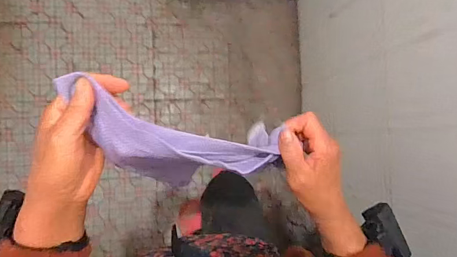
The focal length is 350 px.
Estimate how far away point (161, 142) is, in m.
0.338
